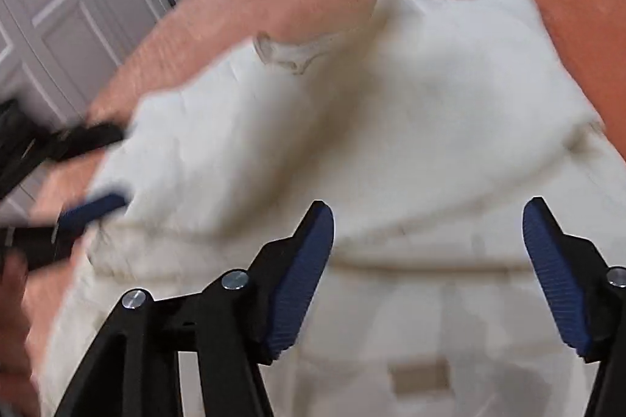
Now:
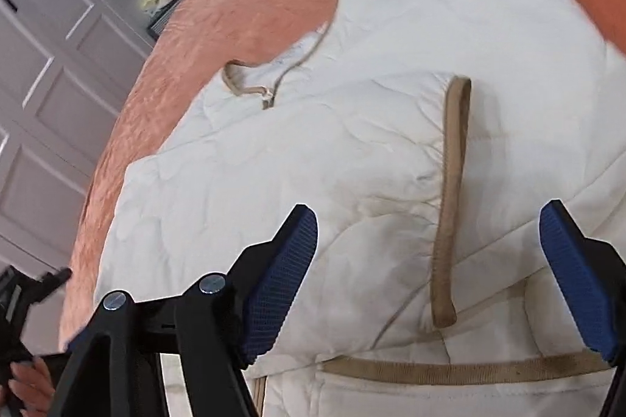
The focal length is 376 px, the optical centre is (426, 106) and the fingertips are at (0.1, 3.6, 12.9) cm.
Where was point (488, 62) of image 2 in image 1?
[477, 71]
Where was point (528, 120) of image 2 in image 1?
[499, 122]
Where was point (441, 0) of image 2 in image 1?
[452, 22]
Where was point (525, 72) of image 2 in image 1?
[503, 82]
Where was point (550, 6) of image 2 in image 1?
[532, 43]
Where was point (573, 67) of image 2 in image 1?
[537, 85]
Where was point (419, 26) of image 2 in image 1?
[432, 38]
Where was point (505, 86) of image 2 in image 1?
[486, 88]
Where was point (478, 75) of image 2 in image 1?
[469, 78]
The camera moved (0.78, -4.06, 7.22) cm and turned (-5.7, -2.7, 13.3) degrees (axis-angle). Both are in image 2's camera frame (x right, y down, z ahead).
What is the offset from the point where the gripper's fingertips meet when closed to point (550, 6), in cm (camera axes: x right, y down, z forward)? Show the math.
Match in image 1: (532, 43)
Lens distortion: small
With the camera's turn undone = (532, 43) rotated by (5.7, 2.7, -13.3) degrees = (532, -23)
Shift in y = -23 - 6 = -29 px
Pixels from centre = -23 - 106 = -129 px
Depth = (focal length × move down - pixels from centre × move ahead) / shift = (376 × (-4.06) - (-129) × 7.22) / (-29) = (-1526.56 - (-931.38)) / (-29) = -595.18 / (-29) = 20.5 cm
Right of the camera ≈ 7.2 cm
Down from the camera ≈ -5.8 cm
From the fingertips = (right, down, depth) - fingertips = (7.2, -5.8, 20.5) - (0.1, 3.6, 12.9) = (7.1, -9.4, 7.6) cm
If I closed now, would that point be between the fingertips? no
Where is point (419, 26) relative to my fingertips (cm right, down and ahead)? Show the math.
Match in image 1: (432, 38)
Lens distortion: small
With the camera's turn undone = (432, 38) rotated by (5.7, 2.7, -13.3) degrees = (429, -3)
Shift in y = -3 - 26 = -29 px
Pixels from centre = -3 - 106 = -109 px
Depth = (focal length × move down - pixels from centre × move ahead) / shift = (376 × (-4.06) - (-109) × 7.22) / (-29) = (-1526.56 - (-786.98)) / (-29) = -739.58 / (-29) = 25.5 cm
Right of the camera = (x - centre x) × depth / focal length = (419 - 426) × 25.5 / 376 = -0.5 cm
Down from the camera = (y - centre y) × depth / focal length = (26 - 106) × 25.5 / 376 = -5.4 cm
From the fingertips = (right, down, depth) - fingertips = (-0.5, -5.4, 25.5) - (0.1, 3.6, 12.9) = (-0.6, -9.0, 12.6) cm
If I closed now, would that point be between the fingertips? no
